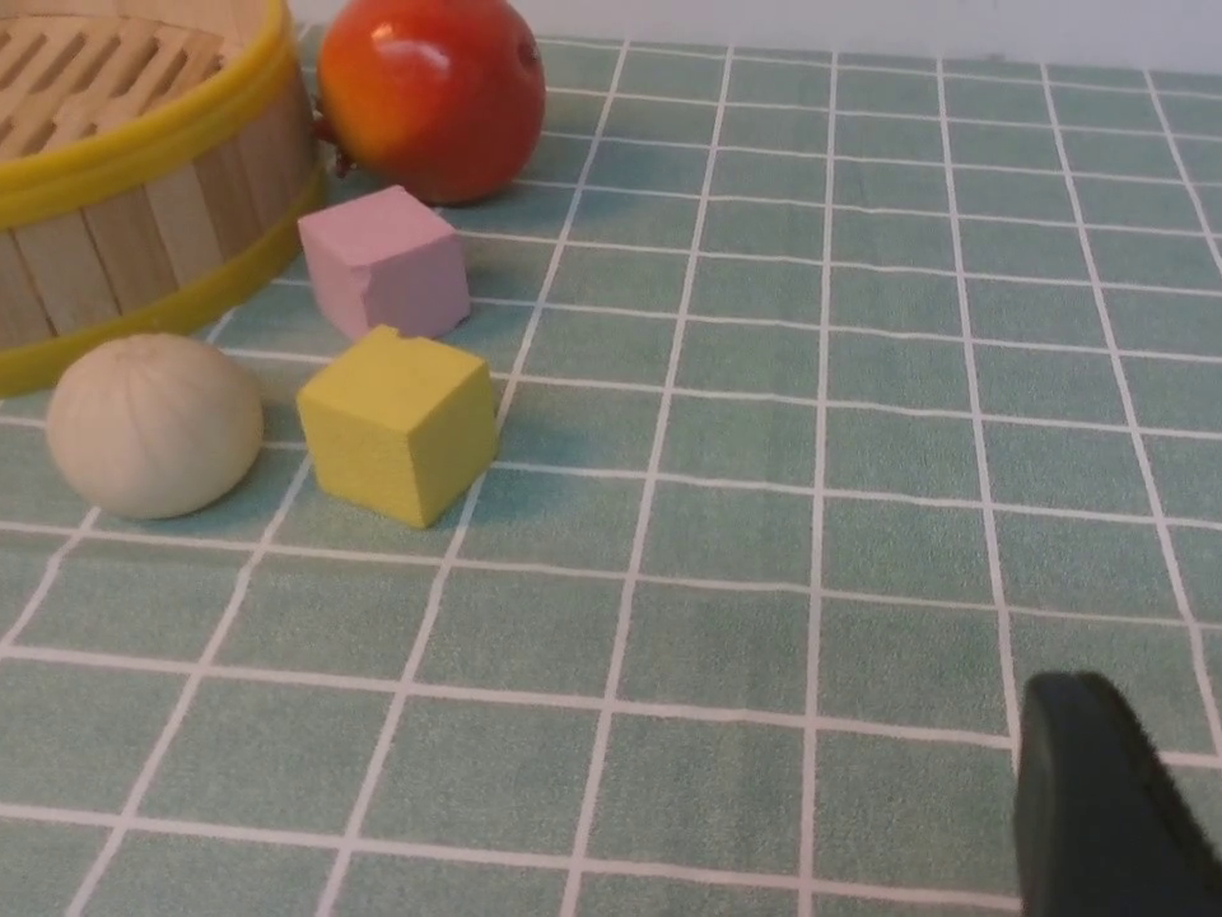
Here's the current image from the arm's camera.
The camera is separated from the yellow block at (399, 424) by 29 cm.
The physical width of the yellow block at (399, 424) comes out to 5 cm.
